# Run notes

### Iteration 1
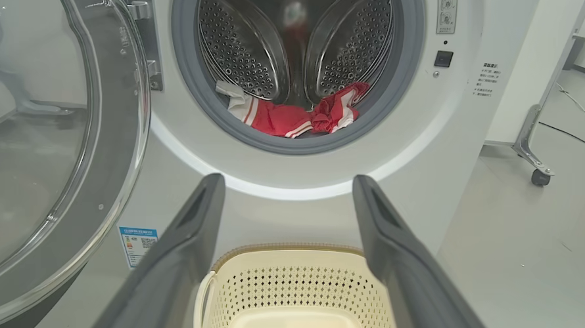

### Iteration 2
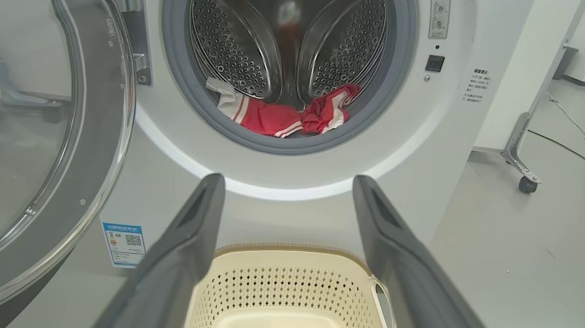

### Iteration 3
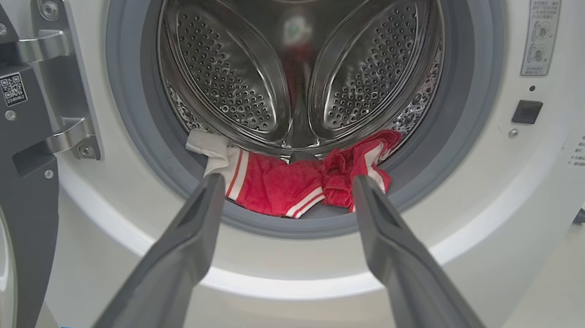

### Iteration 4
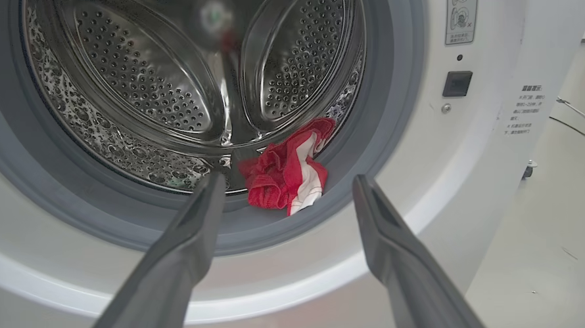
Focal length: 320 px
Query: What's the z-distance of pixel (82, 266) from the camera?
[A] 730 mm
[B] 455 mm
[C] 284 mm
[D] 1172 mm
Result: C
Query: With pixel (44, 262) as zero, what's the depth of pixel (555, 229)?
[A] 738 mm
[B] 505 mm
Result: B
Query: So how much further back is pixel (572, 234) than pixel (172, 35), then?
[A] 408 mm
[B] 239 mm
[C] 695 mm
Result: B
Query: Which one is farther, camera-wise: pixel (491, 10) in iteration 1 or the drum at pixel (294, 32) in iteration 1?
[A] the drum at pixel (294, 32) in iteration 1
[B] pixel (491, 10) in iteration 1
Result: A
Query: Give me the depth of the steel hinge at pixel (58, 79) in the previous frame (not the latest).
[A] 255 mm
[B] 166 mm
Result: A
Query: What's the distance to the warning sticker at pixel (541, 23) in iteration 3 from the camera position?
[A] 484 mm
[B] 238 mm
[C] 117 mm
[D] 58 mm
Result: B
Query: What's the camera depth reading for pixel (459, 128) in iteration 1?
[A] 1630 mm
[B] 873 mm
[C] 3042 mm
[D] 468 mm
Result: D
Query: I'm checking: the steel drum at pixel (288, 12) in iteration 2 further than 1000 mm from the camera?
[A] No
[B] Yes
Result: A
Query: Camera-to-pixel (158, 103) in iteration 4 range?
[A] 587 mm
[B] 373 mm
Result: A
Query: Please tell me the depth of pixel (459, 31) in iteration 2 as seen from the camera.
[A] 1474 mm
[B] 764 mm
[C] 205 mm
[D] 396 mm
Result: D
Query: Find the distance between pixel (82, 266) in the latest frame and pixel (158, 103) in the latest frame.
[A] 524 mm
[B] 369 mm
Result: B
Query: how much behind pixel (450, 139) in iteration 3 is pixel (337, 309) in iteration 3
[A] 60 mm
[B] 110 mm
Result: B
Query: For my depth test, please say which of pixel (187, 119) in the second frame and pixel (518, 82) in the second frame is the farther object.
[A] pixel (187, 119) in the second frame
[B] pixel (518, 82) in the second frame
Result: B
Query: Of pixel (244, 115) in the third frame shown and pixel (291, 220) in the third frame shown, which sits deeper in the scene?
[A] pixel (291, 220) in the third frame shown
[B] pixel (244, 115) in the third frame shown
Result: B
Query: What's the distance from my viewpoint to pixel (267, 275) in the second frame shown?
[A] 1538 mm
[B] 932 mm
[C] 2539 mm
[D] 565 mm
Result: D
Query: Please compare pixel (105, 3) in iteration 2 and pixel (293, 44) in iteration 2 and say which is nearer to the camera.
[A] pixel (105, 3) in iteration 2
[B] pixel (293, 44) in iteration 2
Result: A
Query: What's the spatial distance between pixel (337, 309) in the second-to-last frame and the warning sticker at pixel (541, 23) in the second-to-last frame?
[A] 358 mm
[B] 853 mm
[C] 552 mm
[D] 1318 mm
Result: A
